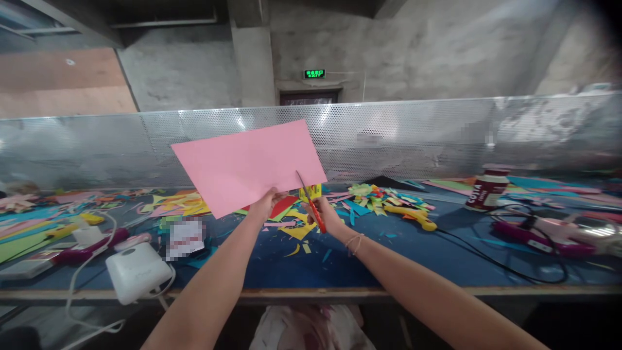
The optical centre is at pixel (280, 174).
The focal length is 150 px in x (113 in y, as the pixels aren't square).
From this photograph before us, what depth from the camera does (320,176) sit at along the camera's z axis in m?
0.386

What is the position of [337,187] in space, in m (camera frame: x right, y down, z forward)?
(0.278, 0.083, 0.737)

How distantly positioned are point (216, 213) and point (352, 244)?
0.898ft

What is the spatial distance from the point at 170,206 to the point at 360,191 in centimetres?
74.3

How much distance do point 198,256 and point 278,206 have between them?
11.60 inches

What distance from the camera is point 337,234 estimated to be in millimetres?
307

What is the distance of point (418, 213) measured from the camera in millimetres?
451

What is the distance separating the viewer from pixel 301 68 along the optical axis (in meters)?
2.166

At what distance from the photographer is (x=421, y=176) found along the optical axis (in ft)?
2.700

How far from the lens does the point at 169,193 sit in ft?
2.624

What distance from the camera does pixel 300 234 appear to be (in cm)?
39.6

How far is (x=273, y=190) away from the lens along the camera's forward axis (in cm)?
38.6

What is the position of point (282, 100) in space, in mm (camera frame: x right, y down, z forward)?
(40, -1573, 2436)

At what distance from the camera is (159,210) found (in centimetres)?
56.7

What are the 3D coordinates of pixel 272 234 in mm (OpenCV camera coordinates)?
(-19, 209, 399)
